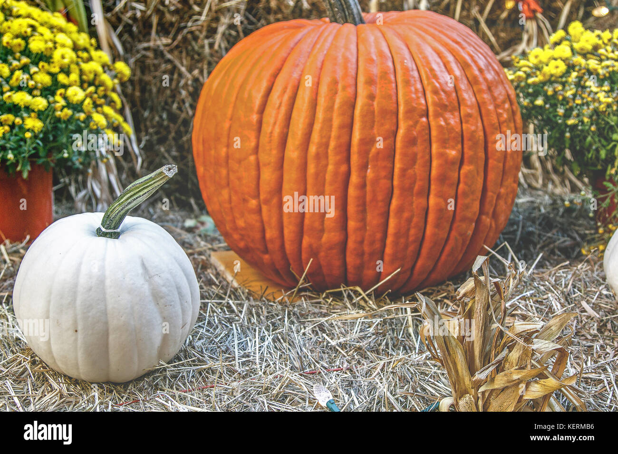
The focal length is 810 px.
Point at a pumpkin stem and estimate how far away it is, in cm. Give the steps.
Pixel: (132, 200)
Endpoints: (97, 234), (172, 164)
Size in pixels = √((172 - 97)² + (234 - 164)²) = 103 px
True size ≈ 12.1 cm
Distance from the camera = focal length · true size / size in pixels = 810 · 12.1 / 103 = 95.2 cm
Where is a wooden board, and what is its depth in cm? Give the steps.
Pixel: (248, 277)
Endpoints: (210, 255), (296, 300)
Size in pixels = √((296 - 210)² + (300 - 255)²) = 97 px
True size ≈ 15.2 cm
Distance from the camera = focal length · true size / size in pixels = 810 · 15.2 / 97 = 126.9 cm
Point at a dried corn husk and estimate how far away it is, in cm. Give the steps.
Pixel: (498, 349)
Endpoints: (416, 294), (584, 410)
Size in pixels = √((584 - 416)² + (410 - 294)²) = 204 px
True size ≈ 23.1 cm
Distance from the camera = focal length · true size / size in pixels = 810 · 23.1 / 204 = 91.7 cm
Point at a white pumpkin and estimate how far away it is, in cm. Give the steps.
Pixel: (105, 294)
Endpoints: (28, 342), (179, 248)
Size in pixels = √((179 - 28)² + (342 - 248)²) = 178 px
True size ≈ 20.9 cm
Distance from the camera = focal length · true size / size in pixels = 810 · 20.9 / 178 = 95.1 cm
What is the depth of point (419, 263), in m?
1.151
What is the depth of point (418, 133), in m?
1.092
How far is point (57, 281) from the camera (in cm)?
93.2
